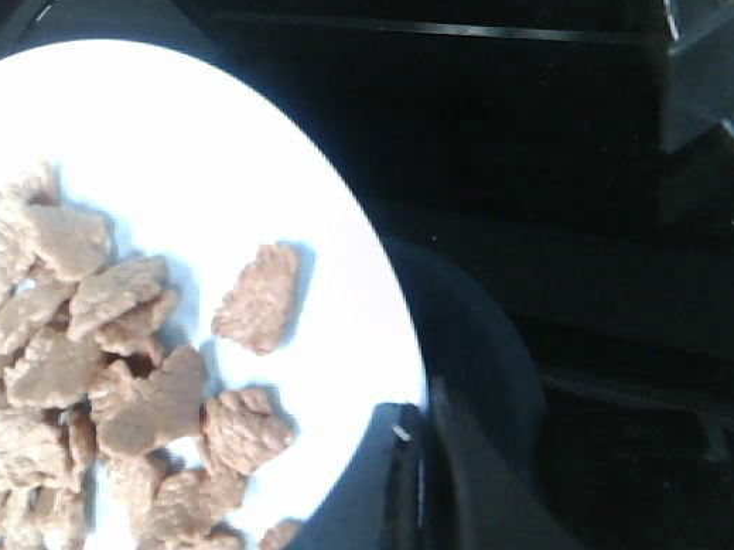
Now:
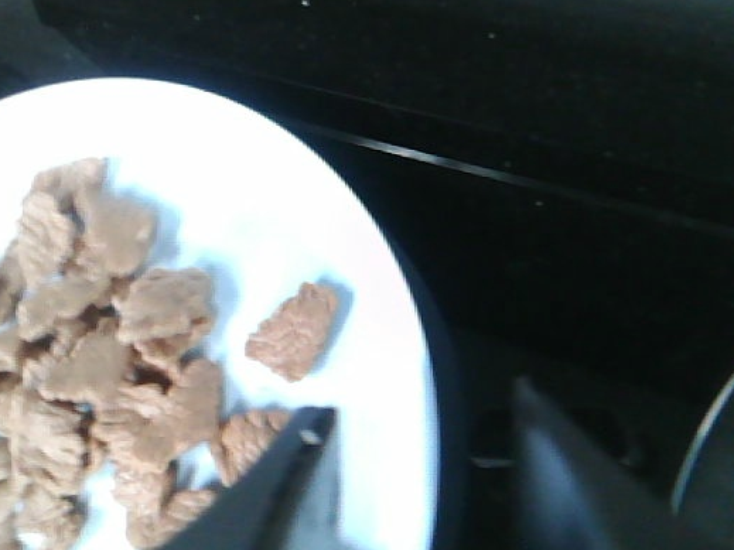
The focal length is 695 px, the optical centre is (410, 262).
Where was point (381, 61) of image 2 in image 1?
out of view
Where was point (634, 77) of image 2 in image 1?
out of view
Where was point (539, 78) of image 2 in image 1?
out of view
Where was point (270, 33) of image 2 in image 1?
out of view
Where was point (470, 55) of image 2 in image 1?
out of view
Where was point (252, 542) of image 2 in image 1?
on the gripper
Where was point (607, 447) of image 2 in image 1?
on the gripper
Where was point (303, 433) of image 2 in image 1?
on the gripper
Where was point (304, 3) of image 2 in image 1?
out of view
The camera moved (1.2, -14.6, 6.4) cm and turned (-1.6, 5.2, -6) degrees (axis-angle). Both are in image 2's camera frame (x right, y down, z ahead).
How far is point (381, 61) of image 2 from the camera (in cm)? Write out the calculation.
Same point in image 1: out of view, so can't triangulate
Estimated depth: about 19.4 cm
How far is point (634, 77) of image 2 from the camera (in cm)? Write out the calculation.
Same point in image 1: out of view, so can't triangulate
Estimated depth: about 17.7 cm
